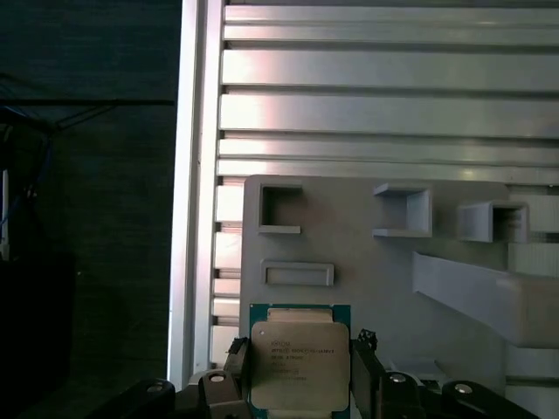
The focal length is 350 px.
ok so the shallow rectangular pocket and the cpu, which one is further away from the camera in this shot
the shallow rectangular pocket
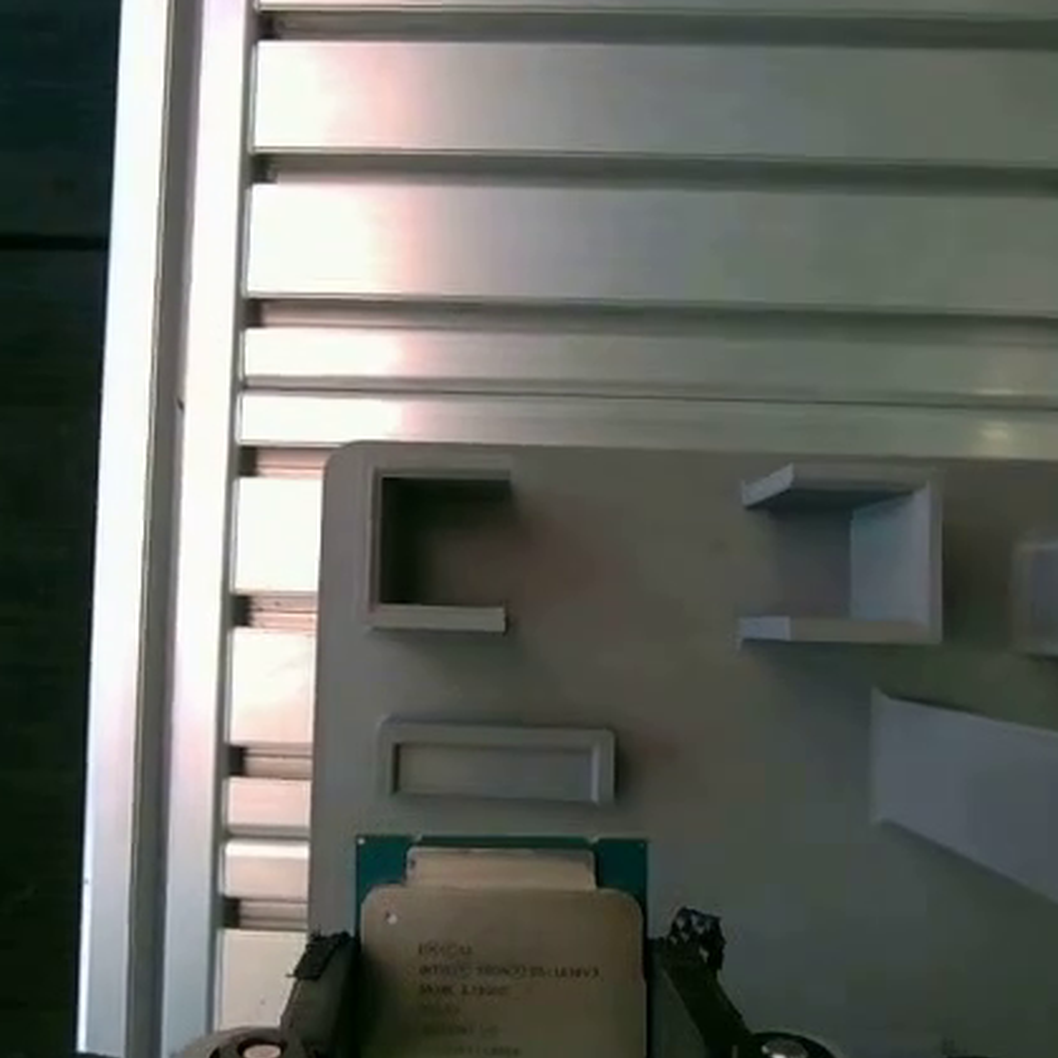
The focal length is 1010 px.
ok so the cpu and the shallow rectangular pocket, which one is further away from the camera in this shot
the shallow rectangular pocket
